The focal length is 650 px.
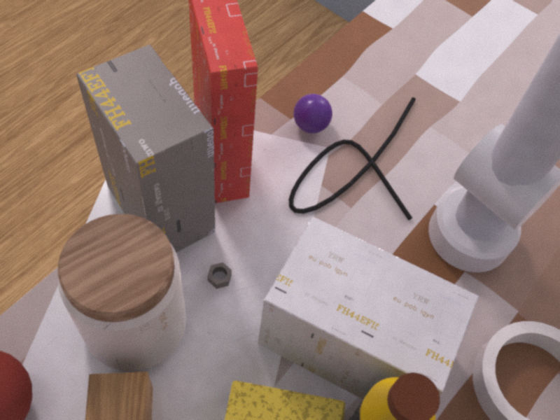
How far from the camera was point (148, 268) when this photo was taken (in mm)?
449

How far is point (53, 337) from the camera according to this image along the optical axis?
1.771ft

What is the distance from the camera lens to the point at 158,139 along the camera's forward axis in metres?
0.459

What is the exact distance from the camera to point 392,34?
75.5cm

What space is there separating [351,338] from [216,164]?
19.8 cm

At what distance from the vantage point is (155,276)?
446 millimetres

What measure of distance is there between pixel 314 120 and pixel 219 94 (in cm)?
17.5

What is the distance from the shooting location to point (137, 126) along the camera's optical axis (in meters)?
0.464

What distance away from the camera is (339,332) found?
46.0 centimetres

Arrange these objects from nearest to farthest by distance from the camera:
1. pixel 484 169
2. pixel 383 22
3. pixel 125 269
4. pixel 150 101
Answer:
pixel 125 269
pixel 150 101
pixel 484 169
pixel 383 22

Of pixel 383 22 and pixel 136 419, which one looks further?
pixel 383 22

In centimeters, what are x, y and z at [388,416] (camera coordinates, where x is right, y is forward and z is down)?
(6.9, 41.0, 13.1)

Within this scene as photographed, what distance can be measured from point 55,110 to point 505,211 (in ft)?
4.787

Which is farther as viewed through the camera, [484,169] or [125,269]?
[484,169]

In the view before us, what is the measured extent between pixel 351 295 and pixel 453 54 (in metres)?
0.392

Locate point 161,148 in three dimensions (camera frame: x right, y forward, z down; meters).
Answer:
(-0.084, 0.456, -0.044)

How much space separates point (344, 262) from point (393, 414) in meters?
0.125

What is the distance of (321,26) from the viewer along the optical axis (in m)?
1.959

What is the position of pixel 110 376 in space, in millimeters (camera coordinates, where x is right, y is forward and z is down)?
(-127, 484, 125)

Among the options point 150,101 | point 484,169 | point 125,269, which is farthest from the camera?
point 484,169

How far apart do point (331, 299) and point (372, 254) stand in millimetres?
51

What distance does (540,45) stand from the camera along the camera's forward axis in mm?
764
